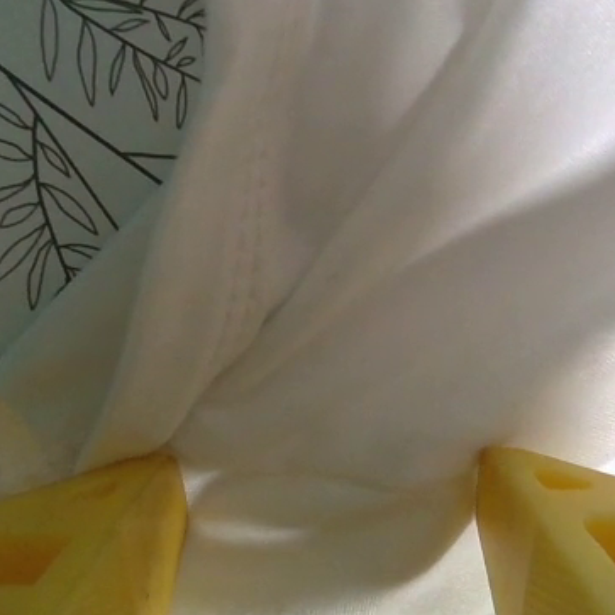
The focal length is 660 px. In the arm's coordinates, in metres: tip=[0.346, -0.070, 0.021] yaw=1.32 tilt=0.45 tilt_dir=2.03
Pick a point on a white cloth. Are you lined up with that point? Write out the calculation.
White cloth: at (509, 185)
Going straight down, the gripper lands at: (318, 467)
Gap right in the image ~ 0.029 m
Gap up in the image ~ 0.040 m
Image right, in the arm's axes = (cos(yaw), sin(yaw)) = (cos(1.32), sin(1.32)) = (0.248, 0.969)
Image up, in the arm's axes = (-sin(yaw), cos(yaw)) = (-0.969, 0.248)
Move = gap right * image right + gap up * image up = 0.029 * (0.248, 0.969) + 0.040 * (-0.969, 0.248) = (-0.032, 0.038) m
New position = tip + move = (0.346, -0.070) + (-0.032, 0.038) = (0.314, -0.032) m
Length of the move = sqrt((-0.032)**2 + 0.038**2) = 0.050 m
Lined up (within 0.02 m)? 0.050 >= 0.02, so no
